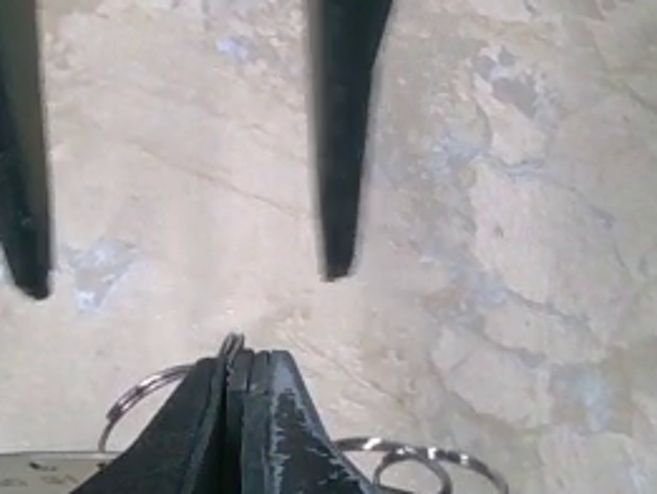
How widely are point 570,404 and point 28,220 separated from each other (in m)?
0.221

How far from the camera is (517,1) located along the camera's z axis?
44.3cm

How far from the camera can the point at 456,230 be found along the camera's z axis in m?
0.380

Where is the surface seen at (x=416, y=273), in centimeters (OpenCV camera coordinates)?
(3.0, 0.8, 37.0)

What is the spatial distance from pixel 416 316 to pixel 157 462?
0.261m

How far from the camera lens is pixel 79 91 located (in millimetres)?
424

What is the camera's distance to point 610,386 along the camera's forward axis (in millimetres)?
344

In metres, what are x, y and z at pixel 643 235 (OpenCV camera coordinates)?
(0.108, -0.004, 0.376)

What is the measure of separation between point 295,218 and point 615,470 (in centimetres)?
13.6

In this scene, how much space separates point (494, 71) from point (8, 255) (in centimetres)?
28.5

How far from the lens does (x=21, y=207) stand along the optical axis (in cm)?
16.3

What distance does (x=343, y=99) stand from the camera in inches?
6.24

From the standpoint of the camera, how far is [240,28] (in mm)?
440

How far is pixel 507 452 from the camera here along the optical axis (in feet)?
1.092

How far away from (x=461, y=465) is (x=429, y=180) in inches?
4.33

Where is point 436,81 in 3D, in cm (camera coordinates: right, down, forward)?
(4.2, -6.4, 41.9)

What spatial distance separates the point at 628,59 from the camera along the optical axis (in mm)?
422
